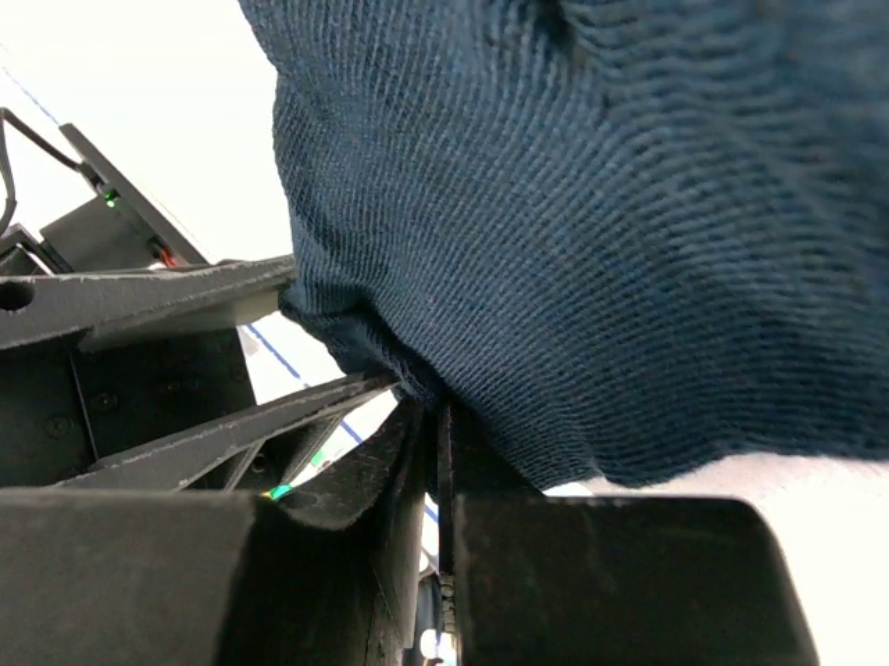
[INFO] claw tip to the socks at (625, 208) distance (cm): 8.9
